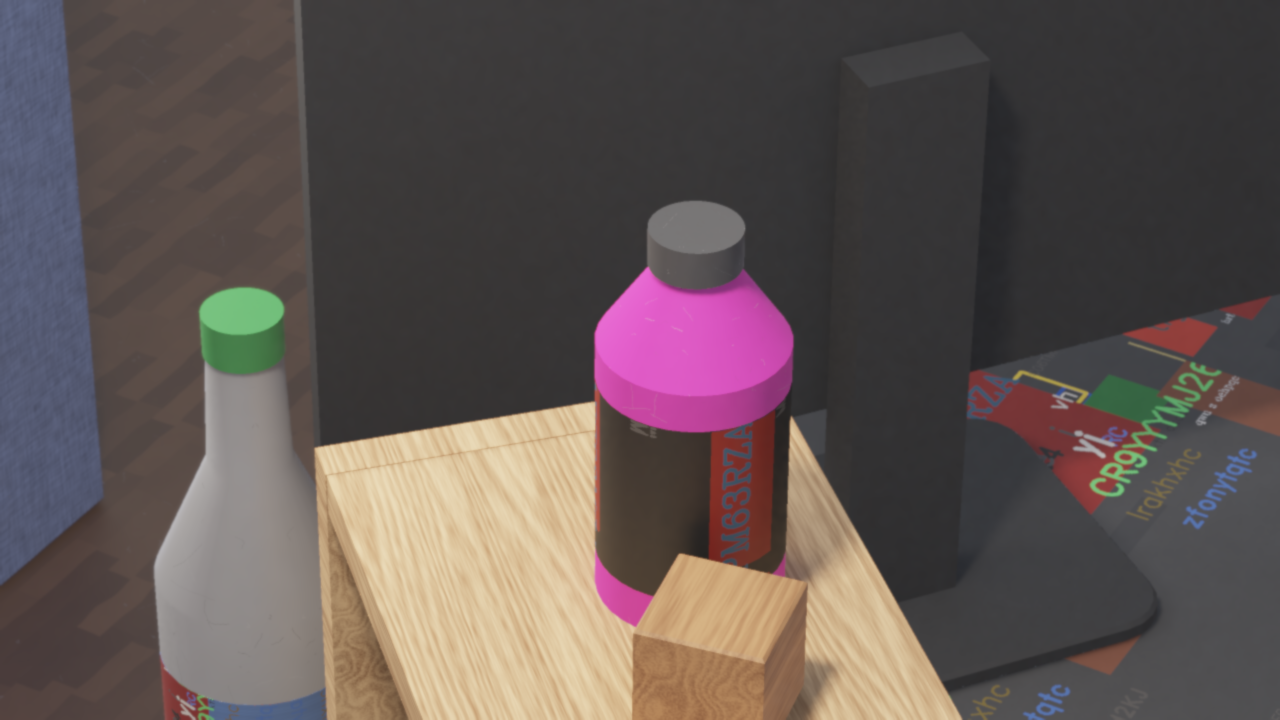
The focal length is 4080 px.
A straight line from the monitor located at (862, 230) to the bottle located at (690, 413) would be 0.43 meters long.
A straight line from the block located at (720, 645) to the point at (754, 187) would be 0.46 meters long.
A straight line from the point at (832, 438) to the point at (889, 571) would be 0.07 meters long.
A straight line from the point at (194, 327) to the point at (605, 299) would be 1.85 meters long.
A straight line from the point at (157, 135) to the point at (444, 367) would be 2.13 meters long.
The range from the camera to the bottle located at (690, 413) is 1.26 meters.
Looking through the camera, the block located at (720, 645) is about 1.24 meters away.
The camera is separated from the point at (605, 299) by 1.67 meters.
